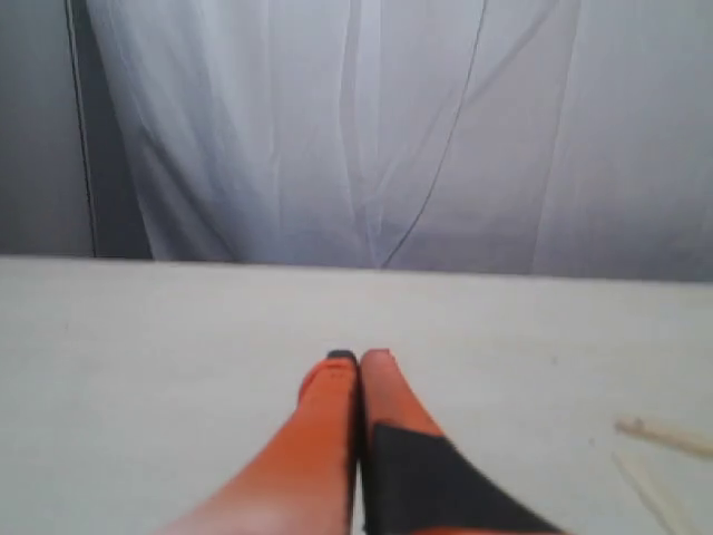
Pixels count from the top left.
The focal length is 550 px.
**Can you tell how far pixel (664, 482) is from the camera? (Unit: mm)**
Depth: 404mm.

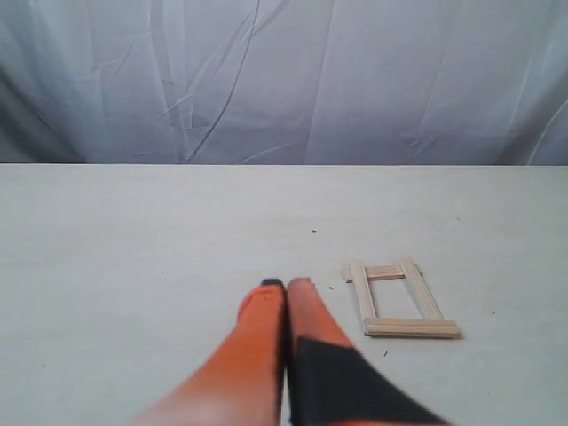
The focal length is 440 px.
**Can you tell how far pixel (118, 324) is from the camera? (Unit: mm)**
Depth: 446mm.

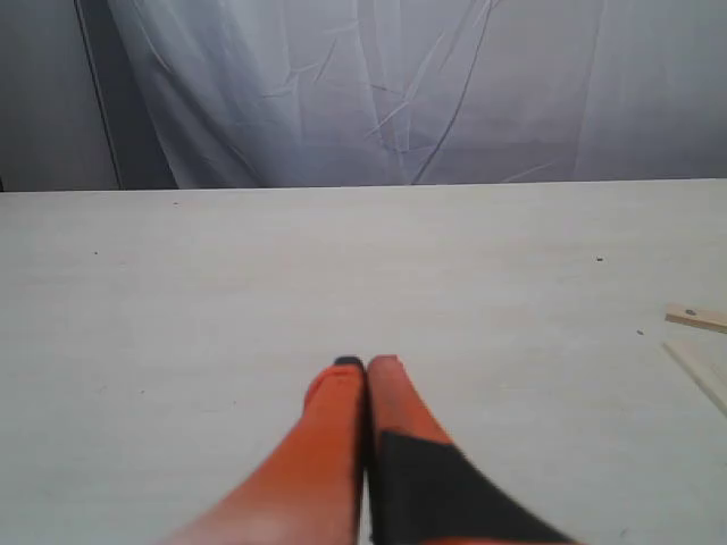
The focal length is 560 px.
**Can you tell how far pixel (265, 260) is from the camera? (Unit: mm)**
Depth: 540mm.

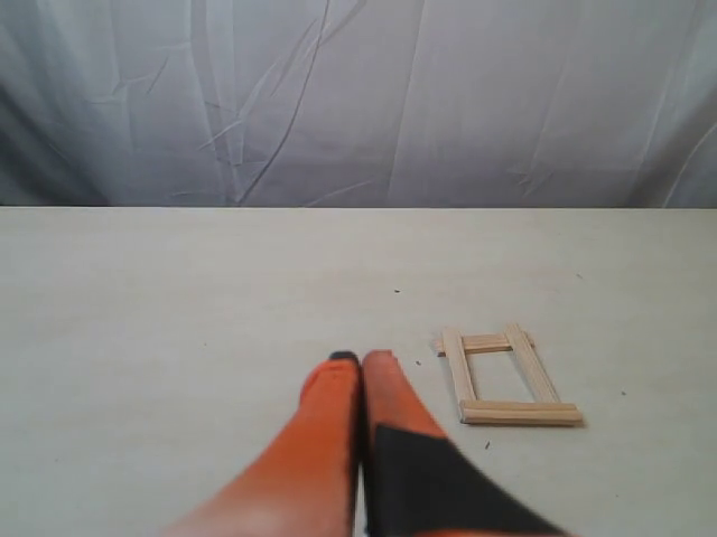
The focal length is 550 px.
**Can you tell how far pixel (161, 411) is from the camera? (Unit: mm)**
Depth: 447mm.

